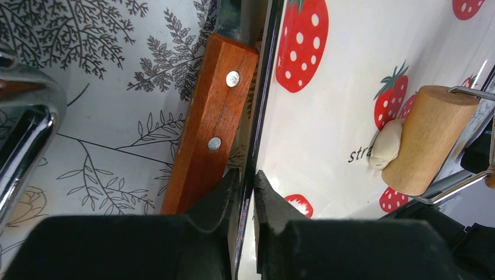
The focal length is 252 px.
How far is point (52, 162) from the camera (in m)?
0.095
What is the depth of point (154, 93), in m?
0.105
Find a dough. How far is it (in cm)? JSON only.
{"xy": [387, 144], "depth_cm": 22.4}
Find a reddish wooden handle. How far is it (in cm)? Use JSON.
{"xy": [210, 122], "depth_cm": 11.1}
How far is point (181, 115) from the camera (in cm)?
11.6
